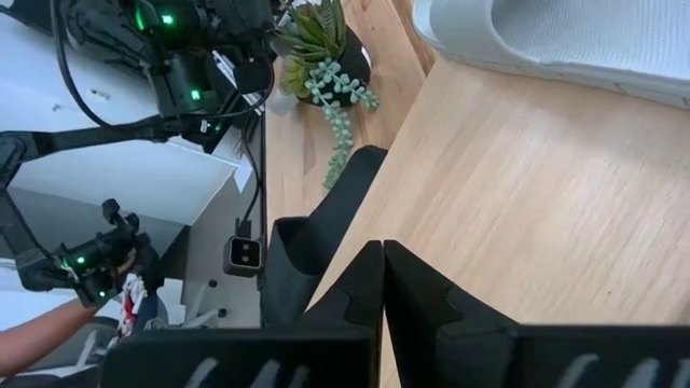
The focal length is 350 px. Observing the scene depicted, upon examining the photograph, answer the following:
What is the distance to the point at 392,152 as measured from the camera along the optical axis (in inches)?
10.96

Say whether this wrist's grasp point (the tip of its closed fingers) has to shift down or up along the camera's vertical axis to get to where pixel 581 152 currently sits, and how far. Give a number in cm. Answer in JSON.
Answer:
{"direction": "up", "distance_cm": 3.9}

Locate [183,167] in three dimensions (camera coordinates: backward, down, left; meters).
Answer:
(-3.402, -0.269, 1.637)

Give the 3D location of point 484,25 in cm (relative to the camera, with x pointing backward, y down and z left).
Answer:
(-16.5, -8.1, -6.3)

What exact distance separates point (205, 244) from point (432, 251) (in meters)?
3.83

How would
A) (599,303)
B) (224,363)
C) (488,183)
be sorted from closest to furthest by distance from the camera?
(224,363) → (599,303) → (488,183)

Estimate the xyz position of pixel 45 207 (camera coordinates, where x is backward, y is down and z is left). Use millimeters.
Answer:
(-3301, 118, 2917)

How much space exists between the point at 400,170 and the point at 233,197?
132.17 inches

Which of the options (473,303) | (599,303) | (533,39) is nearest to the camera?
(473,303)

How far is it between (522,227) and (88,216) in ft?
14.07

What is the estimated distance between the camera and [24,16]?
255.2cm

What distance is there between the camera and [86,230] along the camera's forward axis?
11.471 ft

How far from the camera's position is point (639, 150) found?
150 millimetres

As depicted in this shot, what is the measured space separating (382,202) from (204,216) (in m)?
4.07

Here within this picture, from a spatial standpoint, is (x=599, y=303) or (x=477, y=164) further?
(x=477, y=164)

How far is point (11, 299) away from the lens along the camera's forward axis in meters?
2.80

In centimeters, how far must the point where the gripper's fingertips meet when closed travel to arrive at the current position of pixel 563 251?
10.5

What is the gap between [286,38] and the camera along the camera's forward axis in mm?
371

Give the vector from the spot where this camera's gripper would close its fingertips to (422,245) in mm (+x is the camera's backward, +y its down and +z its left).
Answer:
(-121, 14, -36)

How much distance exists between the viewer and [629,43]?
15.1cm

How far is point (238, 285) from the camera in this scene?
2.79 metres

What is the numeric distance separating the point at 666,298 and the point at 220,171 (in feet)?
12.36

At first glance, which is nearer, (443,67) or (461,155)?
(461,155)

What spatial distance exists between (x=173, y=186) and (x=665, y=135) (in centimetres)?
393.1

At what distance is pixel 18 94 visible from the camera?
8.025ft

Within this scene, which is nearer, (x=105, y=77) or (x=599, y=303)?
(x=599, y=303)

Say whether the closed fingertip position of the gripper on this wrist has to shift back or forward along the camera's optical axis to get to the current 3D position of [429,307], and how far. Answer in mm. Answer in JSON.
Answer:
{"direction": "back", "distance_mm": 45}
